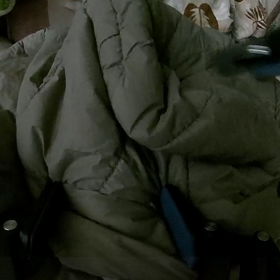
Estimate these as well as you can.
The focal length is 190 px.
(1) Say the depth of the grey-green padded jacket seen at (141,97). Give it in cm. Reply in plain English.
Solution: Along the camera's viewing axis, the grey-green padded jacket seen at (141,97) is 9.3cm out.
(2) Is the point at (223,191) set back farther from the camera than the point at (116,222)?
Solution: Yep
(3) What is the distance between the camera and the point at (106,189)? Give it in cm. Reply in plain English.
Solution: The distance from the camera to the point at (106,189) is 9.2cm.
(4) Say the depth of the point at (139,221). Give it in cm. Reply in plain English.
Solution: The camera's distance to the point at (139,221) comes out to 8.9cm.
